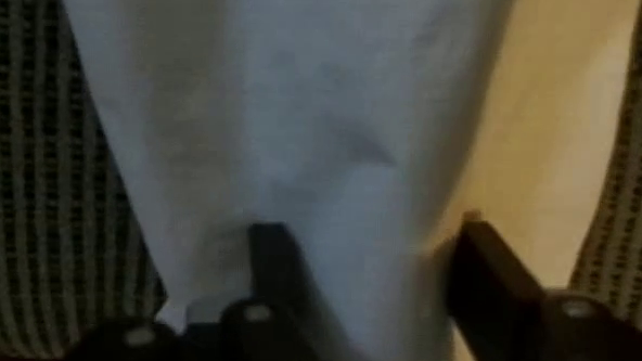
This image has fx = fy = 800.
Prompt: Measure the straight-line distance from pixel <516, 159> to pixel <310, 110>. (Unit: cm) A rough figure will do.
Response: About 5 cm.

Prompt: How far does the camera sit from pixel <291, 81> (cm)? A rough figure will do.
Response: Somewhere near 16 cm.

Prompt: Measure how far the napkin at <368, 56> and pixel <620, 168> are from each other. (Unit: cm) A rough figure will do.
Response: Estimated: 7 cm.

